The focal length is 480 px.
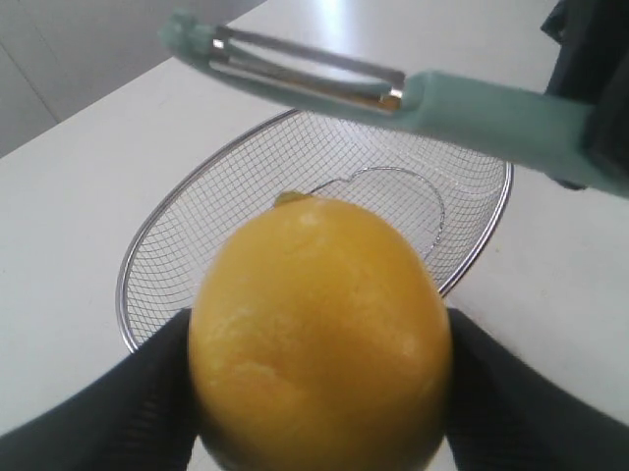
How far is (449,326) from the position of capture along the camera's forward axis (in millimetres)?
103

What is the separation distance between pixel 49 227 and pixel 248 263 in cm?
48.0

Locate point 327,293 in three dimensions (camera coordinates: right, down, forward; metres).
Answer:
(0.003, 0.015, 0.092)

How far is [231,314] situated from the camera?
0.092 metres

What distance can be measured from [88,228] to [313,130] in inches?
9.71

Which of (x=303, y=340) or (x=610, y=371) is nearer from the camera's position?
(x=303, y=340)

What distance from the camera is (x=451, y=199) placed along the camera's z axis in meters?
0.400

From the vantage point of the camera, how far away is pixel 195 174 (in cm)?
38.5

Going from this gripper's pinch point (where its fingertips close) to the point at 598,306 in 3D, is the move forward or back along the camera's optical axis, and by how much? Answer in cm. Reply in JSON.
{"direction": "forward", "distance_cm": 21.3}

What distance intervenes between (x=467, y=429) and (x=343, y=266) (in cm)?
3.9

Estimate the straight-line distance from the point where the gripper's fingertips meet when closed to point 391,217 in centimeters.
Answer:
29.9

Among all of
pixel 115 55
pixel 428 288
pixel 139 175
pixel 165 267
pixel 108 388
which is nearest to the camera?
pixel 108 388

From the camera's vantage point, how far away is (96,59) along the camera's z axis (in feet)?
2.566

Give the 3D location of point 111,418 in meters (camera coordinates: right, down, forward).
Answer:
(-0.029, 0.030, 0.071)

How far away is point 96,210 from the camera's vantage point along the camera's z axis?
506mm

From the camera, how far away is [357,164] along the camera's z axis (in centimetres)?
46.2

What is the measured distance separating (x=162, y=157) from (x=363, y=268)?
49.2 cm

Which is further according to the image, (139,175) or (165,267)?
(139,175)

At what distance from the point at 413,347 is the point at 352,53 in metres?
0.584

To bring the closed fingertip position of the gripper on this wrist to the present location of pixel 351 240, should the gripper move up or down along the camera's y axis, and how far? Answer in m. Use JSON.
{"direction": "up", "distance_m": 0.026}

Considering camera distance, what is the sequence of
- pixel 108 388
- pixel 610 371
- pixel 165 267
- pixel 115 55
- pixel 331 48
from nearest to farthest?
pixel 108 388, pixel 610 371, pixel 165 267, pixel 331 48, pixel 115 55

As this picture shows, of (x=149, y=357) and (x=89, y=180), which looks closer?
(x=149, y=357)

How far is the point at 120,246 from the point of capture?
1.525ft

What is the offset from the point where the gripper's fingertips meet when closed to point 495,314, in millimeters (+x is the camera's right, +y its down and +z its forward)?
(128, 40, 226)

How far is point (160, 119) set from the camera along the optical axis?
601 millimetres

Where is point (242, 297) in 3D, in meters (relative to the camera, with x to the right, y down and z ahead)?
(-0.014, 0.016, 0.093)

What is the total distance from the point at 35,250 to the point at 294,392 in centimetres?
48.0
